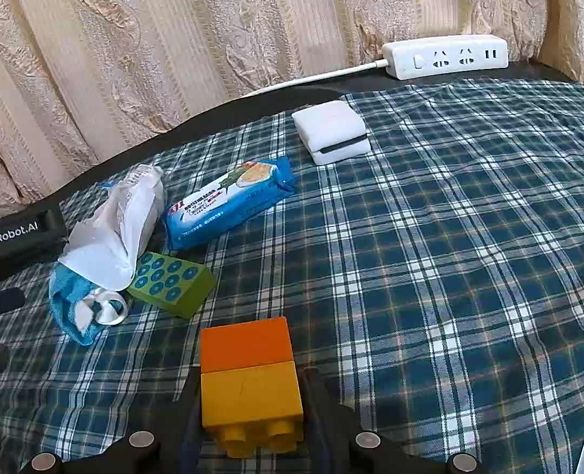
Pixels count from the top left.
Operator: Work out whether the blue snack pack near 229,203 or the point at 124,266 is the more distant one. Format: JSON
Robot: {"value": "blue snack pack near 229,203"}
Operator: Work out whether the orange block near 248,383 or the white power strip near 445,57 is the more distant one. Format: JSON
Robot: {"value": "white power strip"}
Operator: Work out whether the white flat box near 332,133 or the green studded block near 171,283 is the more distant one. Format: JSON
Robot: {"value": "white flat box"}
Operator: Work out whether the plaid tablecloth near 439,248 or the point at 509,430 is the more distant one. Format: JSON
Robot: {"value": "plaid tablecloth near 439,248"}
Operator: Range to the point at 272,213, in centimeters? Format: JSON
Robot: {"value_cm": 22.0}
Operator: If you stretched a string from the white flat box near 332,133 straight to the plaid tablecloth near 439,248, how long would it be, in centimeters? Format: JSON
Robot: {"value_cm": 11.7}
